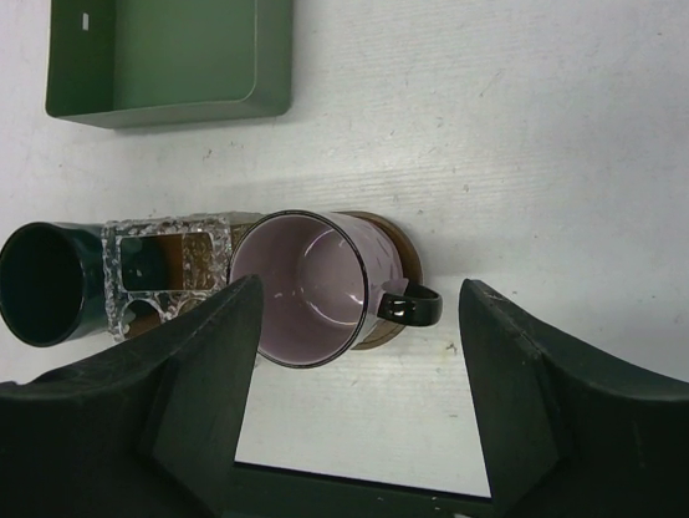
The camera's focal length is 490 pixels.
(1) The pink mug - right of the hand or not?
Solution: no
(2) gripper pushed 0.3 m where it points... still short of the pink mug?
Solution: no
